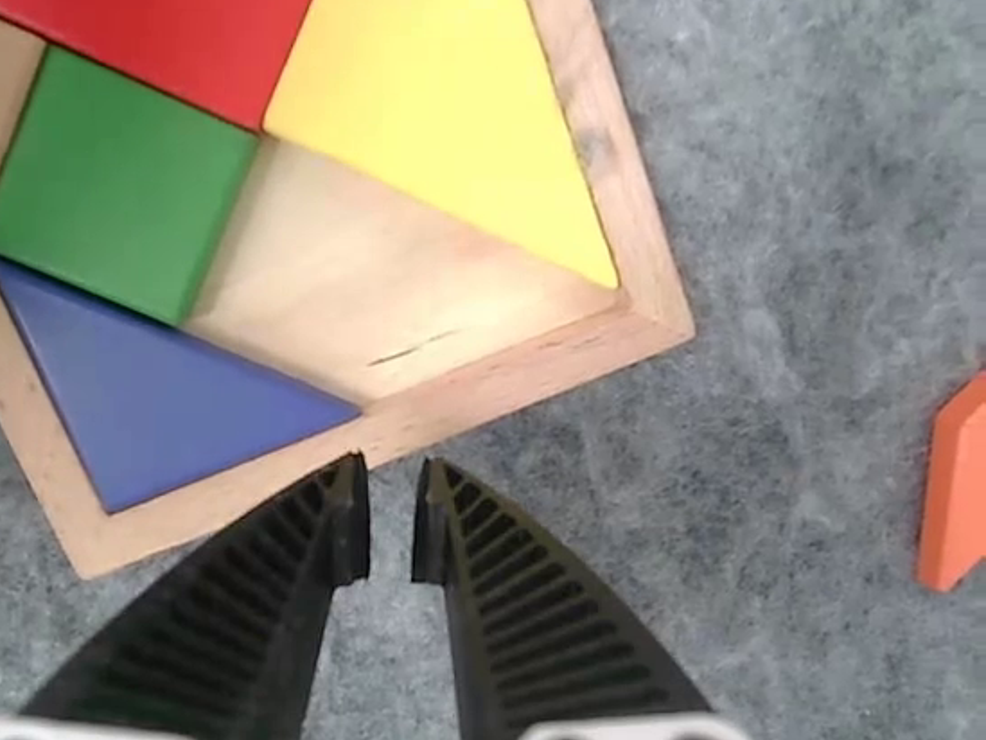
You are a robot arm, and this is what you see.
| breadth of the green square at pixel (x=121, y=178) | 36 mm |
